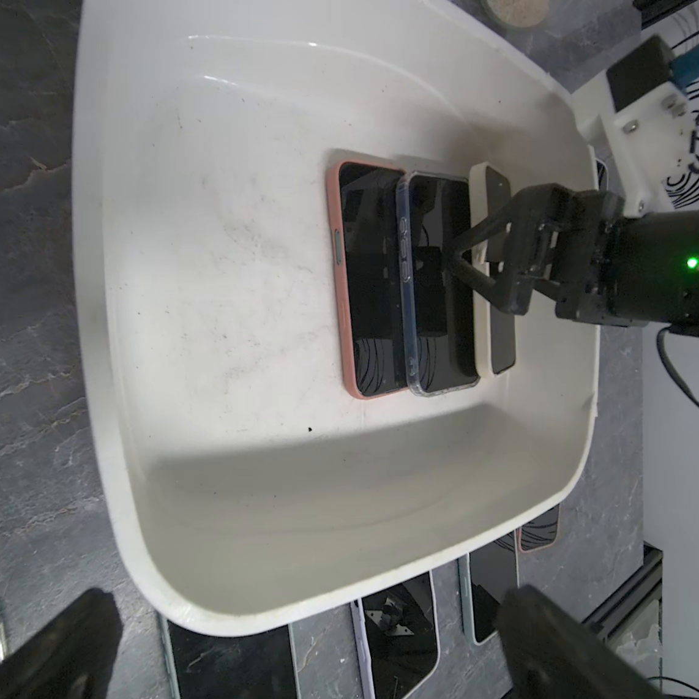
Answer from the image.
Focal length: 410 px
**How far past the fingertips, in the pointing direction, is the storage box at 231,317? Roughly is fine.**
It's 16 centimetres.

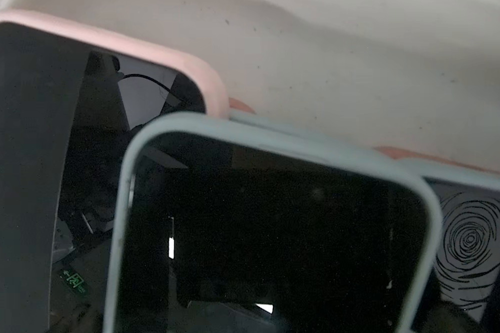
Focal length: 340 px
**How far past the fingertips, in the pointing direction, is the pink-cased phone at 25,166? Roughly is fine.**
It's 2 centimetres.

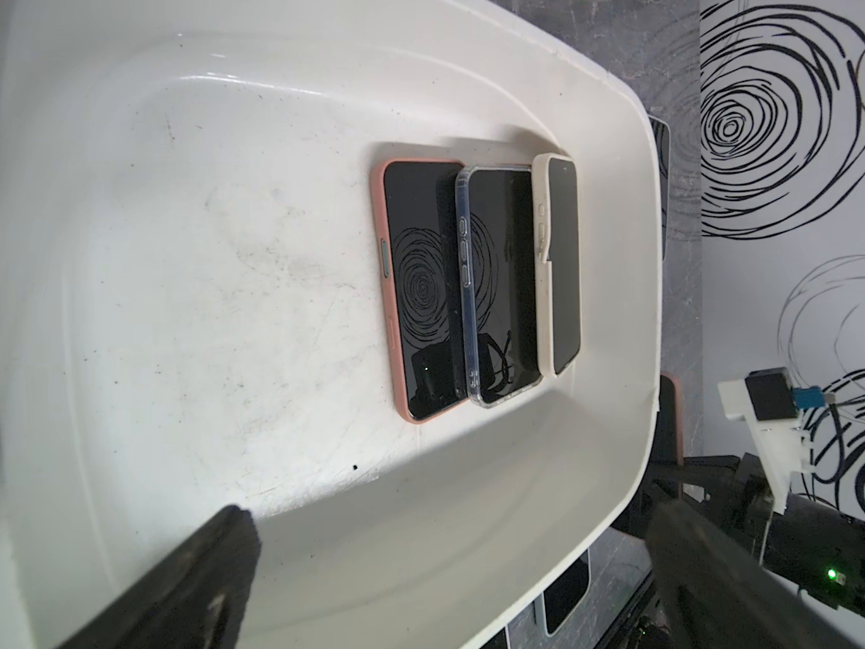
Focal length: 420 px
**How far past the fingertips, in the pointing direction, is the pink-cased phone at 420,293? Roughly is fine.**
It's 16 centimetres.

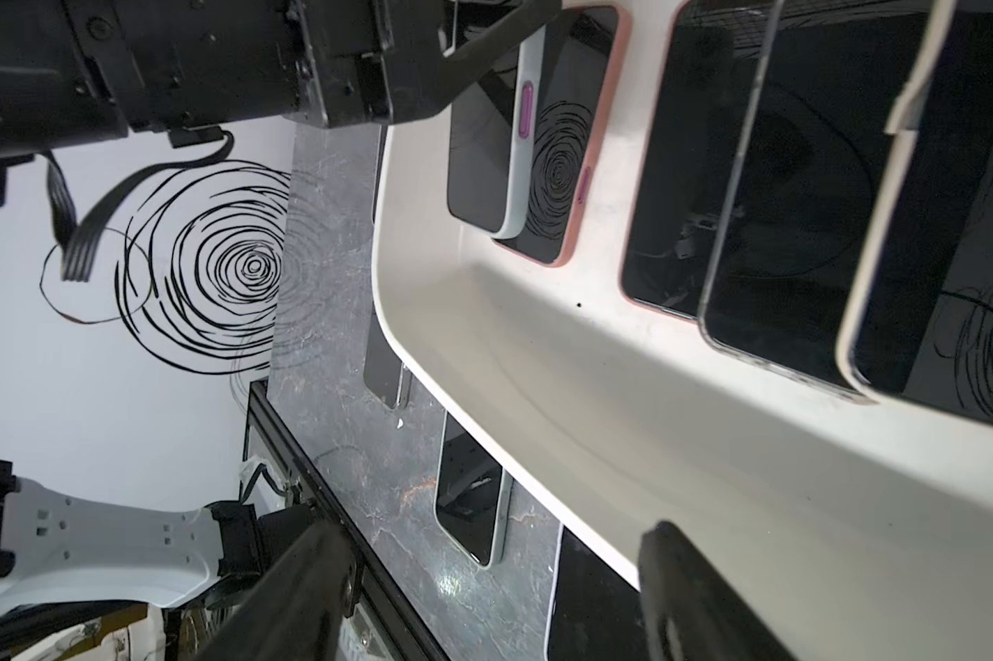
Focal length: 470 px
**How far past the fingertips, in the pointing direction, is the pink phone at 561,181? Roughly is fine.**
It's 22 centimetres.

